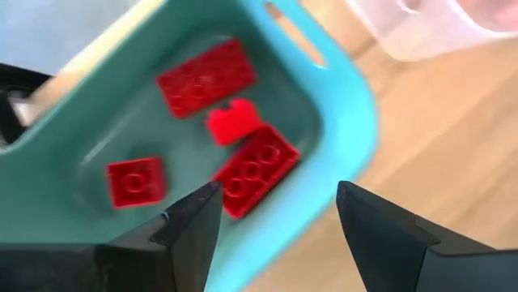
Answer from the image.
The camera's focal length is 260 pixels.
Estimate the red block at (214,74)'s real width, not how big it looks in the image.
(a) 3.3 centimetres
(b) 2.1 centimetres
(a)
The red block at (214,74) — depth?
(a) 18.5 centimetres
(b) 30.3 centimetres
(a)
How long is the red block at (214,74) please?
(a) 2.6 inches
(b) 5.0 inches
(a)
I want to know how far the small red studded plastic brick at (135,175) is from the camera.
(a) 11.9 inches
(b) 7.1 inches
(b)
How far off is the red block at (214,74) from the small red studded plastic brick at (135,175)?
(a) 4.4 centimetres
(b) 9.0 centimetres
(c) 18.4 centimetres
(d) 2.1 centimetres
(b)
